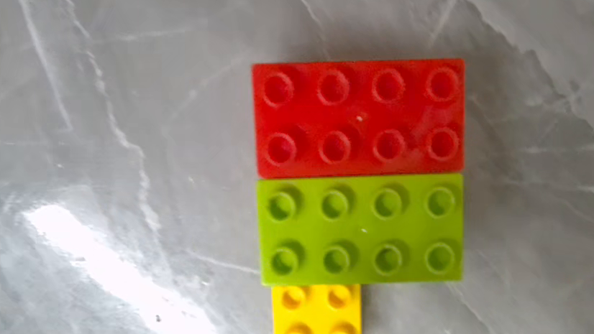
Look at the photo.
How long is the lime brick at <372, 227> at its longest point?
approximately 63 mm

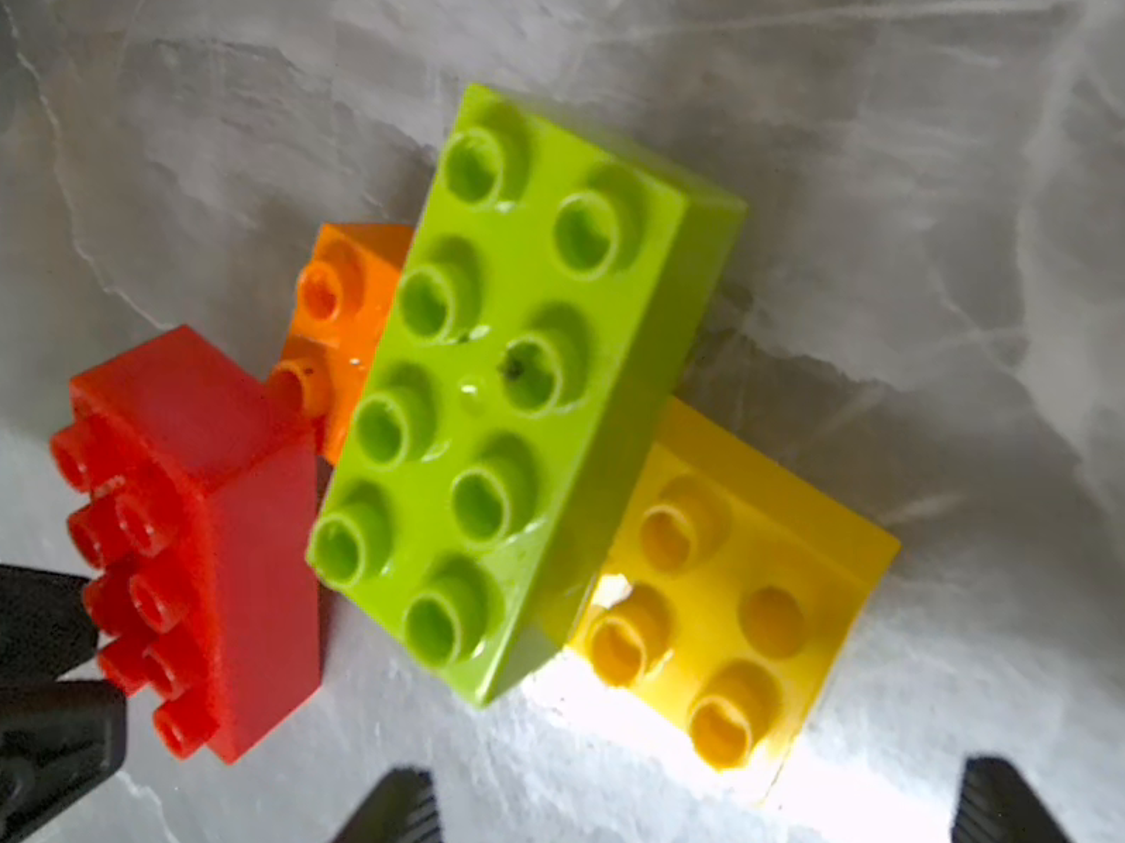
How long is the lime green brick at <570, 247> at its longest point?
approximately 63 mm

